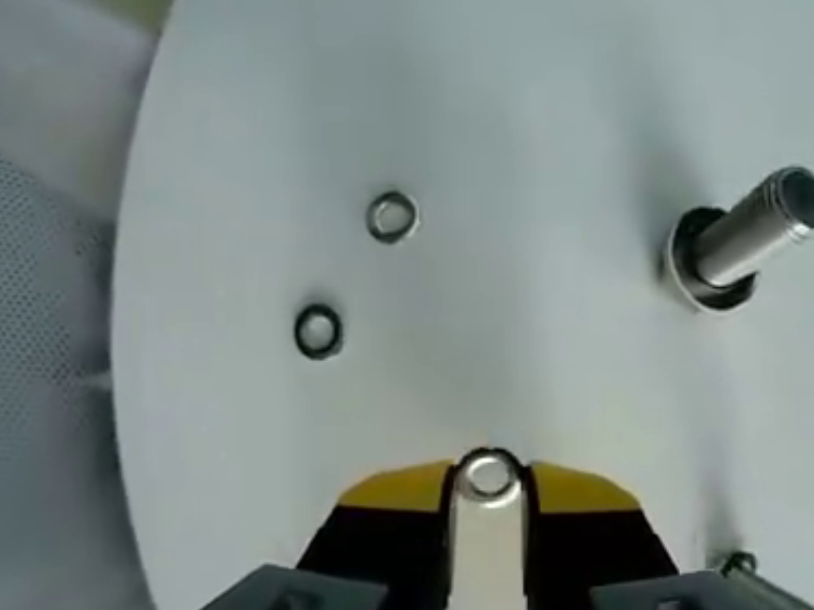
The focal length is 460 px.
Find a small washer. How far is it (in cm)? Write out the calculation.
Location: (315, 315)
Edge pixels: (319, 305), (319, 359)
Apparent size = 359 - 305 = 54 px
Actual size ≈ 1.8 cm
Distance from the camera = focal length * actual size / apparent size = 460 * 1.8 / 54 = 15.3 cm
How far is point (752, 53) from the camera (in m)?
0.175
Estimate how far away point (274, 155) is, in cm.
16.7
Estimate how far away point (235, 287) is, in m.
0.153
